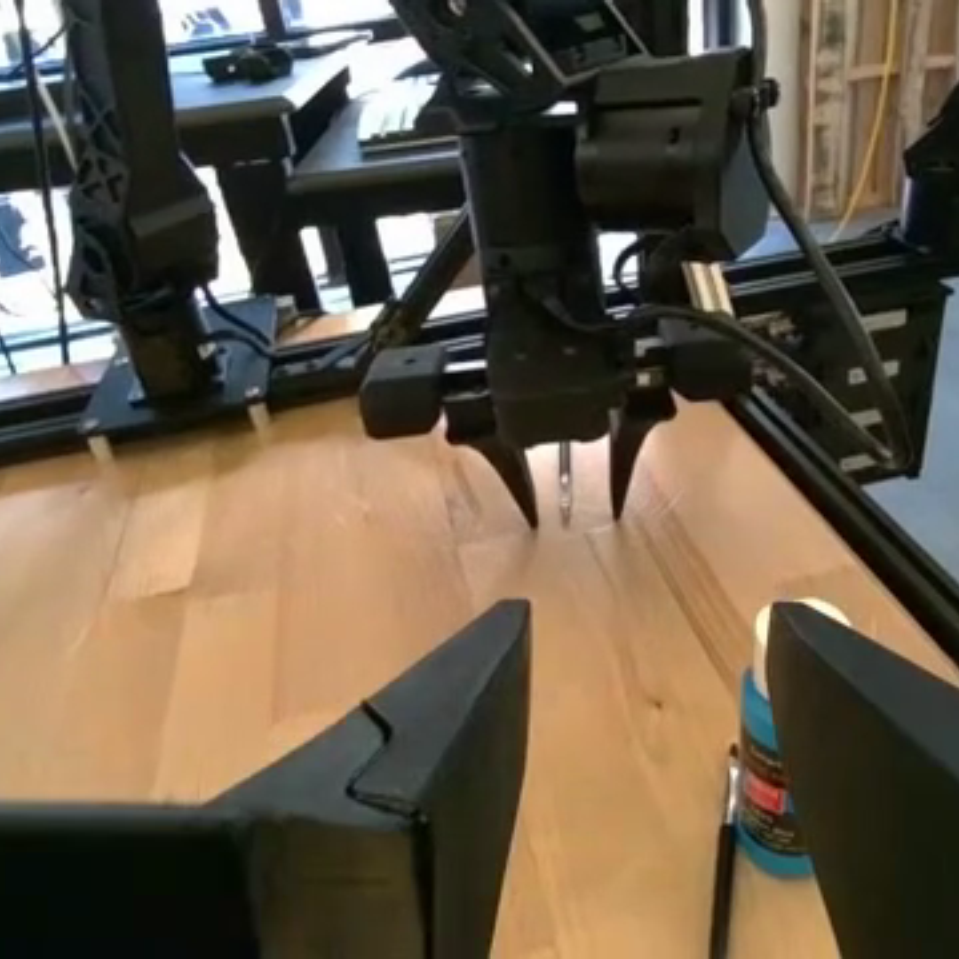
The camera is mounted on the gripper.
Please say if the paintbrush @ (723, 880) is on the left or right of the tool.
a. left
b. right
b
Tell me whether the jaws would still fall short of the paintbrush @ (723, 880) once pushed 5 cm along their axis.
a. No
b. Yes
b
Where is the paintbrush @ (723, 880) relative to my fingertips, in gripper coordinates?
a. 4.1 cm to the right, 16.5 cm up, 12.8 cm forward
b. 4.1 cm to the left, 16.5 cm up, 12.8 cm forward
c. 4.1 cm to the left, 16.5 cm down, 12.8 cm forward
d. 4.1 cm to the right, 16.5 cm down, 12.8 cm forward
d
